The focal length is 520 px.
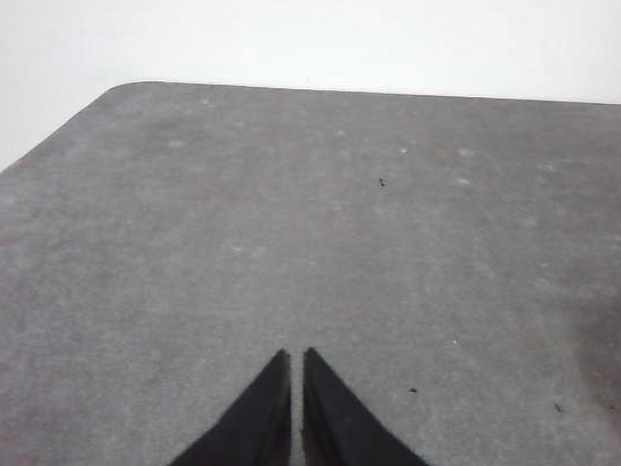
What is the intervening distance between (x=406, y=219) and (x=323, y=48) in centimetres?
36.2

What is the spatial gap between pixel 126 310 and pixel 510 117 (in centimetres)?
53.9

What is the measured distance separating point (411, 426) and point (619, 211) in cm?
32.0

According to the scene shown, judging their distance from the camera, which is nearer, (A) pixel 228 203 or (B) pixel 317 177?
(A) pixel 228 203

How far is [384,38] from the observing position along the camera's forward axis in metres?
0.694

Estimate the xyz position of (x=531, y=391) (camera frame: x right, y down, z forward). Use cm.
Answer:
(11.8, 8.5, 28.0)

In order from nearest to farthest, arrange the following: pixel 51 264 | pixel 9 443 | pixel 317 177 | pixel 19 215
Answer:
pixel 9 443, pixel 51 264, pixel 19 215, pixel 317 177

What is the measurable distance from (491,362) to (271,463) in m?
0.238

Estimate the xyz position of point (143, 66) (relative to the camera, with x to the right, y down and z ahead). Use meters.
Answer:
(-0.229, -0.227, 0.710)

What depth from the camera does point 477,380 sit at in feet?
0.932

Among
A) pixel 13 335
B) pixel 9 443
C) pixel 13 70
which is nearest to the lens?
pixel 9 443

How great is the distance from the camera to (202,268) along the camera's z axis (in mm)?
360

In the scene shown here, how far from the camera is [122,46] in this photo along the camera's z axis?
2.284 ft

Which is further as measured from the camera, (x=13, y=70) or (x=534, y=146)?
(x=13, y=70)

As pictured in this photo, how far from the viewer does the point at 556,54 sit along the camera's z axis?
2.306 ft

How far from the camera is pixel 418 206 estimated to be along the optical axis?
0.452 meters

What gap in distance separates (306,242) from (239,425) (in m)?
0.310

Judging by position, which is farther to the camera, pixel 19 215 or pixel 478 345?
pixel 19 215

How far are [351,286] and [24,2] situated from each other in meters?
0.606

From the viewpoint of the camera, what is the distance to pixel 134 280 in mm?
346

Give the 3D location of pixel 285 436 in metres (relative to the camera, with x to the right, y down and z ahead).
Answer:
(-0.005, 0.042, 0.106)

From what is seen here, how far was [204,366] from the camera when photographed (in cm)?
28.3

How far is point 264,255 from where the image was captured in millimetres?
377
